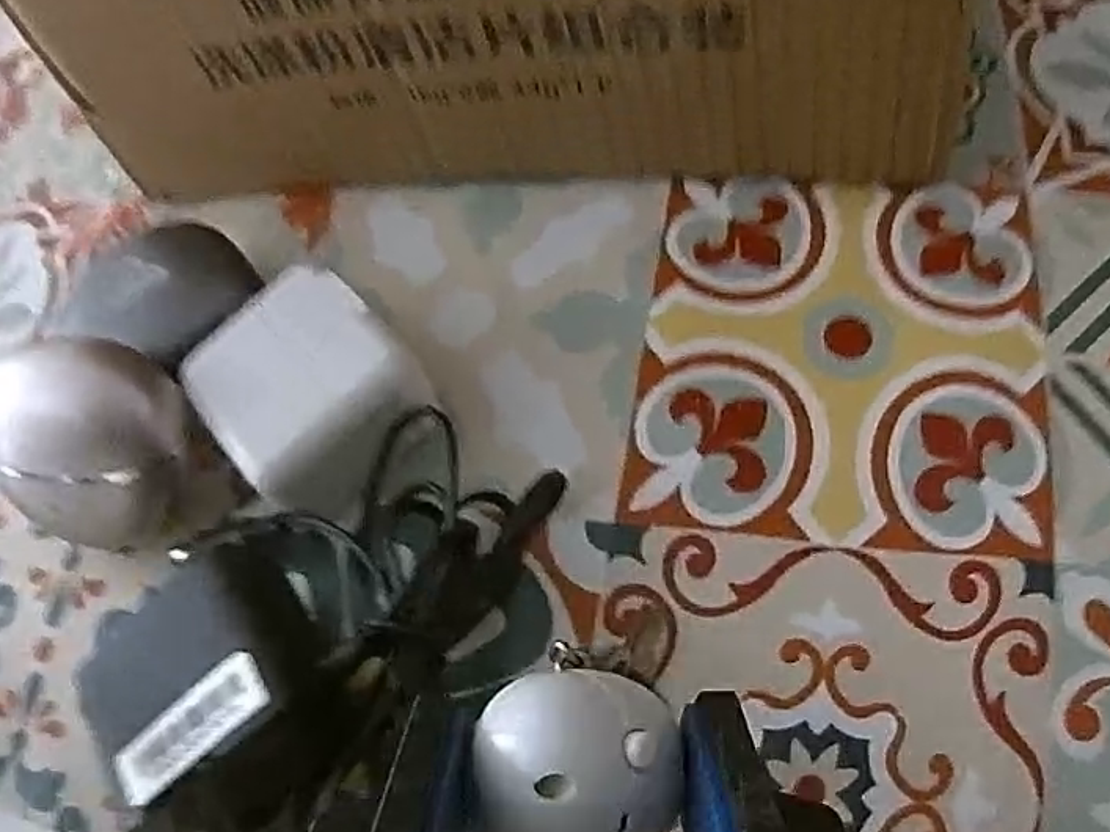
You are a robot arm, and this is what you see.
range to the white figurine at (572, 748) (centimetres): 10
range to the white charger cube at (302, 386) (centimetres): 19
